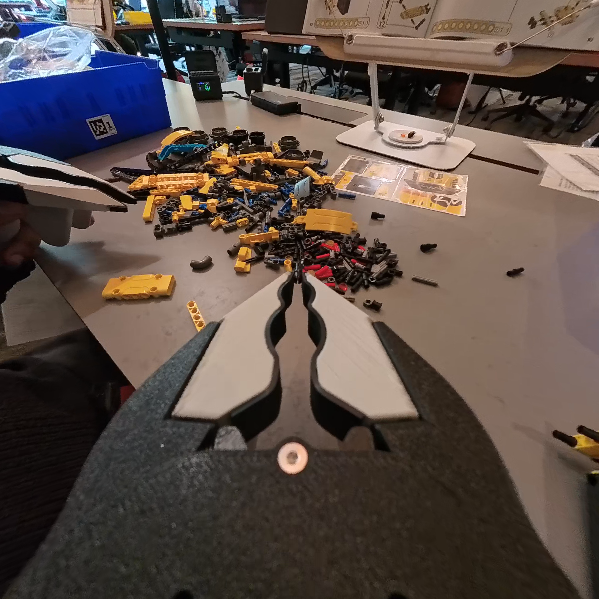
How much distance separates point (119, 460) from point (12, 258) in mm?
313

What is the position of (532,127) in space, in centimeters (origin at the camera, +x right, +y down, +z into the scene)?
(253.0, -187.2, 273.0)

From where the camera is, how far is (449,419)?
6.4 centimetres

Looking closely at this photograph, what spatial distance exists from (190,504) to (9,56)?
2.106 feet

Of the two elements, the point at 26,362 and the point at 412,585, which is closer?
the point at 412,585

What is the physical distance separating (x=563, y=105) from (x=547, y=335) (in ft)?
16.49

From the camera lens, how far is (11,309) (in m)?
0.78

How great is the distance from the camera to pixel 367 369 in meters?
0.08

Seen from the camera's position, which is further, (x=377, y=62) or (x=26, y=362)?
(x=377, y=62)

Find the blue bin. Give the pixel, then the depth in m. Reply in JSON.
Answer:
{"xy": [65, 103], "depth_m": 0.382}

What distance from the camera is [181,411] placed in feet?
0.21

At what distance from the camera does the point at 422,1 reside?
0.31 metres

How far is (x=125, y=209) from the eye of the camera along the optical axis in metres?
0.23

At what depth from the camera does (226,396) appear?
69 millimetres

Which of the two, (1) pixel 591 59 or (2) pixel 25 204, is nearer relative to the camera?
(2) pixel 25 204

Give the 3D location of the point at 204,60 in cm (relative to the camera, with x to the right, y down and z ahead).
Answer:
(-24.6, -61.8, 64.9)

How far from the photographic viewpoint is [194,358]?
0.08 m

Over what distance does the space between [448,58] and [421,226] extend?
0.717 ft
